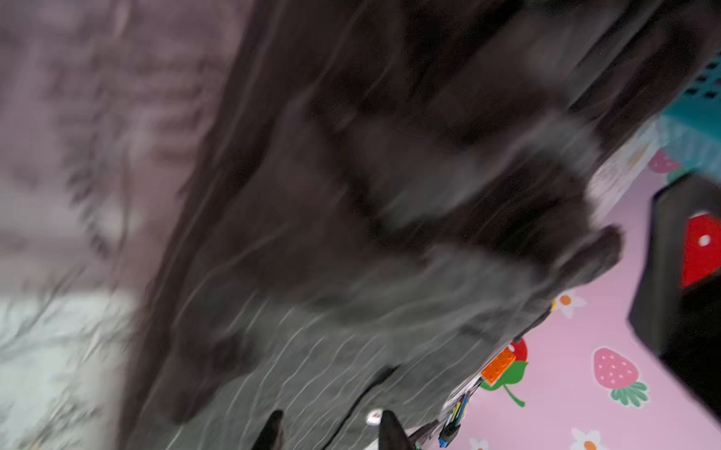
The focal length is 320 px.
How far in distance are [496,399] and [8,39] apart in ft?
2.718

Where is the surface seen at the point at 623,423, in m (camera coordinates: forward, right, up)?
(0.573, 0.457, -0.325)

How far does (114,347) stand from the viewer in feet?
0.271

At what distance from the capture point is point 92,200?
0.063m

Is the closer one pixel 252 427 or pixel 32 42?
pixel 32 42

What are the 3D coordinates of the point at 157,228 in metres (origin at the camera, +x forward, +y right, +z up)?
(0.075, -0.050, -0.001)

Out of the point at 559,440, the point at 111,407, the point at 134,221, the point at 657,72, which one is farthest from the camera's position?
the point at 559,440

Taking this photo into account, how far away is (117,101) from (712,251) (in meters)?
0.751

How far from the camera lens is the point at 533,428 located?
2.143 feet

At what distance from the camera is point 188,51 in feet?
0.205

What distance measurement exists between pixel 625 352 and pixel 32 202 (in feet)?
2.515

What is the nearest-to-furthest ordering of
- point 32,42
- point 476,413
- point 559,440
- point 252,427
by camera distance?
point 32,42
point 252,427
point 559,440
point 476,413

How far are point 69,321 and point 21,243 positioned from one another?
0.023 m

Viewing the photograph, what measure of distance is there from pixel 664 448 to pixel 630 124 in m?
0.639

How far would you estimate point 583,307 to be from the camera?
2.028 ft

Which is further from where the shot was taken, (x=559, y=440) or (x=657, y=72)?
(x=559, y=440)

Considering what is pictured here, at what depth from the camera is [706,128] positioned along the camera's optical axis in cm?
31.3

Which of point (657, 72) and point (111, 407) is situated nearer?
point (111, 407)

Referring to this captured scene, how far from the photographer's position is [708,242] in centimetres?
53.1

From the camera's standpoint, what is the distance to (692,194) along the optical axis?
0.106 m

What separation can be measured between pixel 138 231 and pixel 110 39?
0.125ft

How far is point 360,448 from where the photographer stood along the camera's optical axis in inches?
9.73

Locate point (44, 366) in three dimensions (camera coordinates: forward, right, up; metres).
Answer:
(0.072, -0.080, -0.033)
